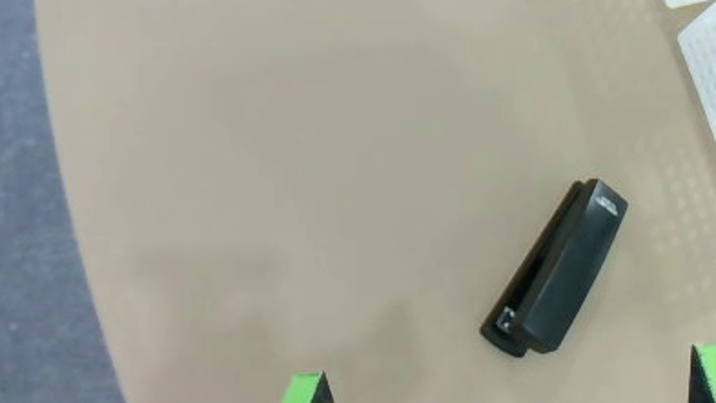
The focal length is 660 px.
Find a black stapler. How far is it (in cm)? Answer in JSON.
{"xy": [531, 318], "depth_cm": 36.5}
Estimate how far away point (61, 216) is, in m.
1.125
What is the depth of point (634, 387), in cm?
42.8
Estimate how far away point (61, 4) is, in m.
0.367
